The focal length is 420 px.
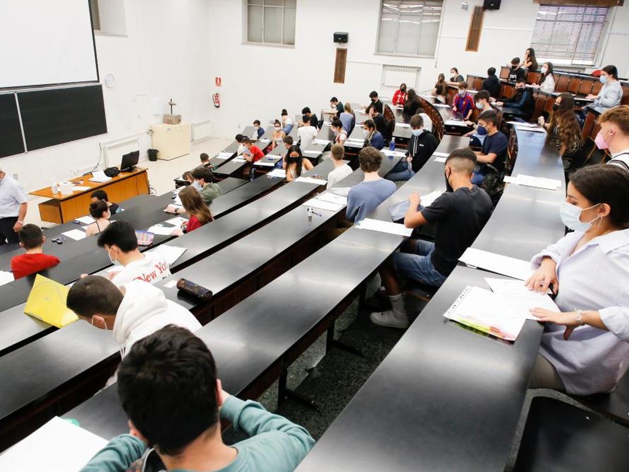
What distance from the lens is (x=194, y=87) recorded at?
553 inches

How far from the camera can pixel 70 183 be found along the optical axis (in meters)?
7.62

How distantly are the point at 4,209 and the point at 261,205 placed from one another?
393cm

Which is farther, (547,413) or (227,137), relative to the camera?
(227,137)

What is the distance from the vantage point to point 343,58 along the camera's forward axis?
1319 cm

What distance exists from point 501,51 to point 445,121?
564 centimetres

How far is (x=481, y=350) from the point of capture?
66.5 inches

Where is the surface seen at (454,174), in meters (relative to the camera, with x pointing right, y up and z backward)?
(1.05, 0.46, -3.14)

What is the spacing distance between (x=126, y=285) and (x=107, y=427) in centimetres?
83

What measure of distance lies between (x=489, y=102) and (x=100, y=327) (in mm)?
6947

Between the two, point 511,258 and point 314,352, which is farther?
point 314,352

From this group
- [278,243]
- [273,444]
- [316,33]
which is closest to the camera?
[273,444]

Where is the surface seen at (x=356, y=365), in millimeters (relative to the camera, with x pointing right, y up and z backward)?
(311, -946, -3063)

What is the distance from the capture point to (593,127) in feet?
19.2

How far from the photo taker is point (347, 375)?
298 centimetres

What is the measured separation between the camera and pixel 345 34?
12.8 meters

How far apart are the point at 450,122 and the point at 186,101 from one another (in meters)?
9.42

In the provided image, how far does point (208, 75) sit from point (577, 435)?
15.3 meters

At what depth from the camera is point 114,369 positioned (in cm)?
237

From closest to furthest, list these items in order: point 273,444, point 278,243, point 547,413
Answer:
point 273,444, point 547,413, point 278,243

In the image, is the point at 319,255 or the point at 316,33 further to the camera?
the point at 316,33

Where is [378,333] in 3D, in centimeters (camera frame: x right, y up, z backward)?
(52, -80, -342)

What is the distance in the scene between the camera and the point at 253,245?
3.43 metres
